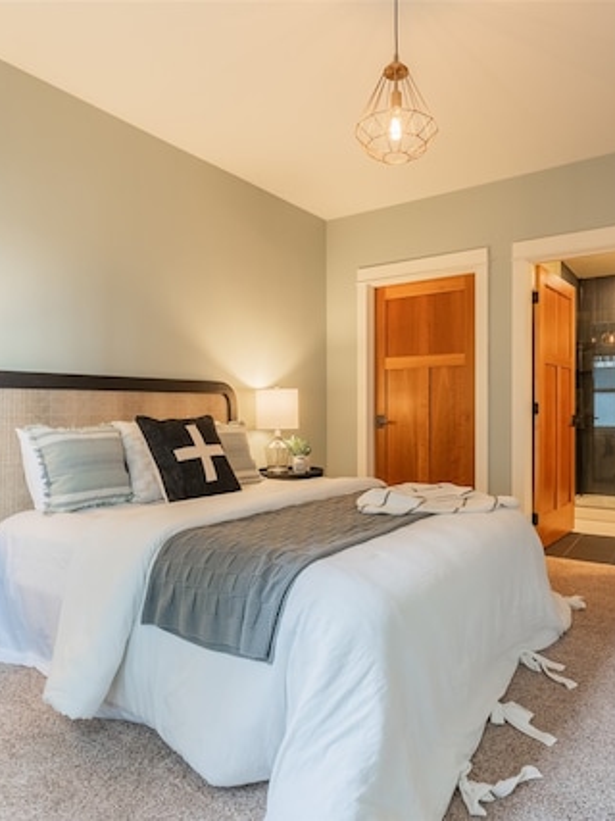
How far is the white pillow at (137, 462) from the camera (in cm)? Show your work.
Edge pixels: (127, 421), (150, 503)
Actual span ~ 40.2 cm
Apparent span = sqrt((150 - 127)**2 + (503 - 421)**2) = 85 px
Focal length ~ 560 px
Depth = focal length * actual span / apparent span = 560 * 40.2 / 85 = 264.8 cm
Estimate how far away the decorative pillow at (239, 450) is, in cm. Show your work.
Edge pixels: (229, 422), (249, 484)
Actual span ~ 36.8 cm
Apparent span = sqrt((249 - 229)**2 + (484 - 422)**2) = 65 px
Depth = focal length * actual span / apparent span = 560 * 36.8 / 65 = 317.0 cm
